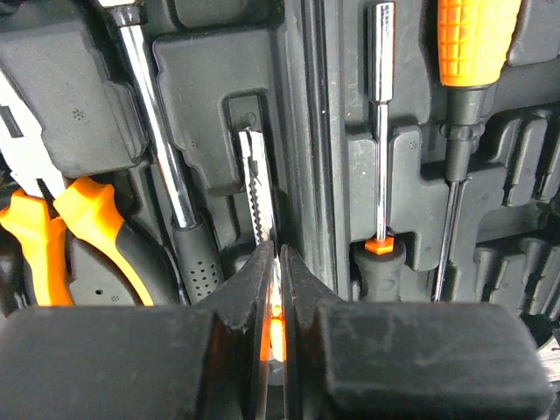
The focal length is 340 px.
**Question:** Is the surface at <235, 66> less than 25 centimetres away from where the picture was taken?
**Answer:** yes

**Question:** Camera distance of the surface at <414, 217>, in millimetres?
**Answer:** 161 millimetres

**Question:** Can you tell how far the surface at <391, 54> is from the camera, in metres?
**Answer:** 0.127 metres

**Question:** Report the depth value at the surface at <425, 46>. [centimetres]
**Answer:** 13.5 centimetres

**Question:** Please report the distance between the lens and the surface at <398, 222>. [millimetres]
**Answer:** 160 millimetres

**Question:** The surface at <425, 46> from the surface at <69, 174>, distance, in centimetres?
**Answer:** 14.3 centimetres

